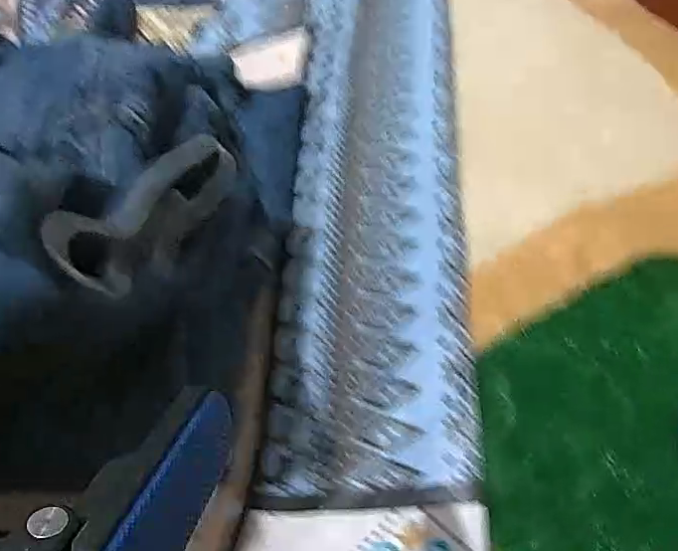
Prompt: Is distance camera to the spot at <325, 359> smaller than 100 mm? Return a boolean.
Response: False

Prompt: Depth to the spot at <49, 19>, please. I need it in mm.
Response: 532 mm.

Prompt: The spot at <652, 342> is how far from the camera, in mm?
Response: 173 mm.

